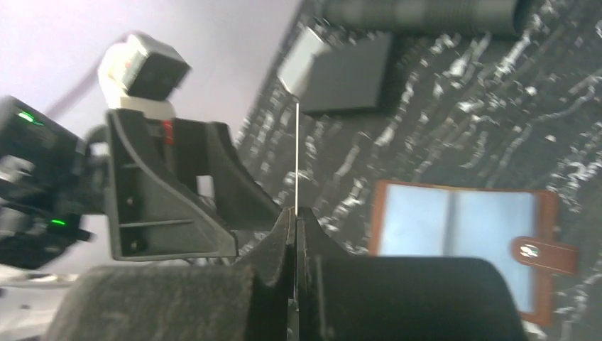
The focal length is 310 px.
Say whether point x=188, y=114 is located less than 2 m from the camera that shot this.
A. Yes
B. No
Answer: A
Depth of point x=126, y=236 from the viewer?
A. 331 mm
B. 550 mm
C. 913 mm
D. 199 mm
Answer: D
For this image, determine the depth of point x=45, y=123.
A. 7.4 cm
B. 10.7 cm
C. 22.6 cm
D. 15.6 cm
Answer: C
